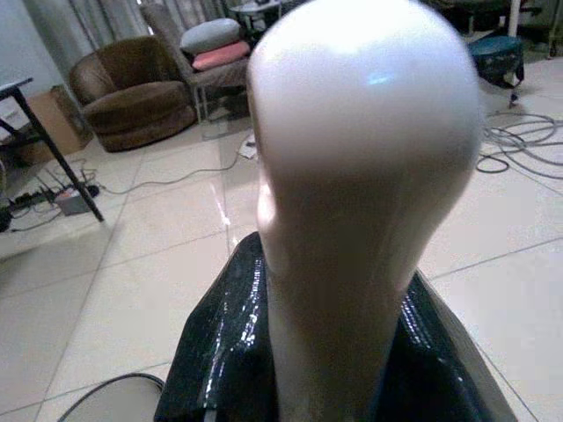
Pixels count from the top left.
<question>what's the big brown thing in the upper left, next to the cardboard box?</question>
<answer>It's a brown rounded armchair.</answer>
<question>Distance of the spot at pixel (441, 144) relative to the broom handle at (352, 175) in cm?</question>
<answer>Approximately 1.4 cm.</answer>
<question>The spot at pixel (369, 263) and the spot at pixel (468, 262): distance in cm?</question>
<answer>The distance is about 98.9 cm.</answer>
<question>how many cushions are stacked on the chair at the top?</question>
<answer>There are two cushions, a grey one on top of a pinkish-red one.</answer>
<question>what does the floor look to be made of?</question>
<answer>glossy pale tiles</answer>
